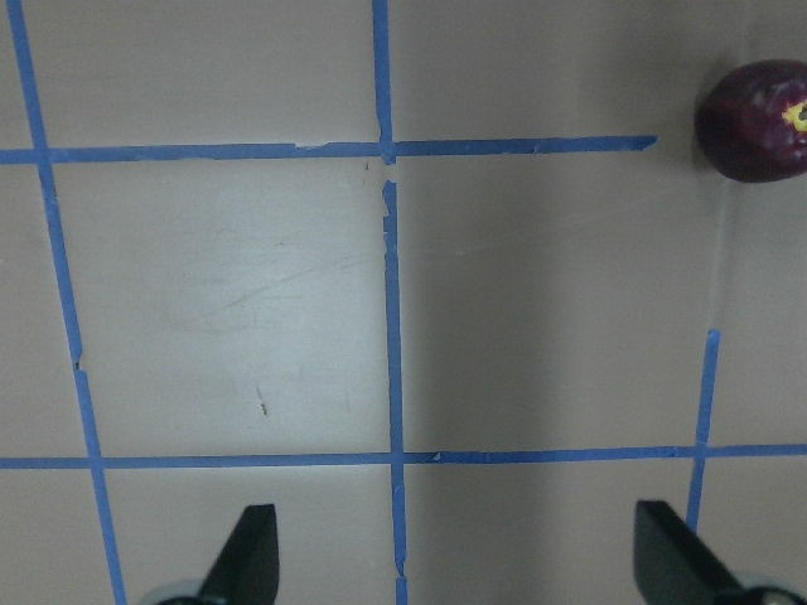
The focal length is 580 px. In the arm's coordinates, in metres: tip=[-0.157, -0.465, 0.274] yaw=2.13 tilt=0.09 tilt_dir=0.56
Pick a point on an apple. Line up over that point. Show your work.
Apple: pixel (752, 116)
Spot straight below the gripper: (425, 305)
Gap right in the picture ≈ 0.195 m
Gap up in the picture ≈ 0.125 m
Picture right, in the arm's axes = (cos(yaw), sin(yaw)) = (cos(2.13), sin(2.13)) = (-0.531, 0.848)
Picture up, in the arm's axes = (-sin(yaw), cos(yaw)) = (-0.848, -0.531)
Move = gap right * picture right + gap up * picture up = 0.195 * (-0.531, 0.848) + 0.125 * (-0.848, -0.531) = (-0.210, 0.099) m
Target = tip + move = (-0.157, -0.465) + (-0.210, 0.099) = (-0.367, -0.366) m
Distance to move = sqrt((-0.210)^2 + 0.099^2) = 0.232 m
Lined up already (within 0.02 m)? 0.232 >= 0.02, so no
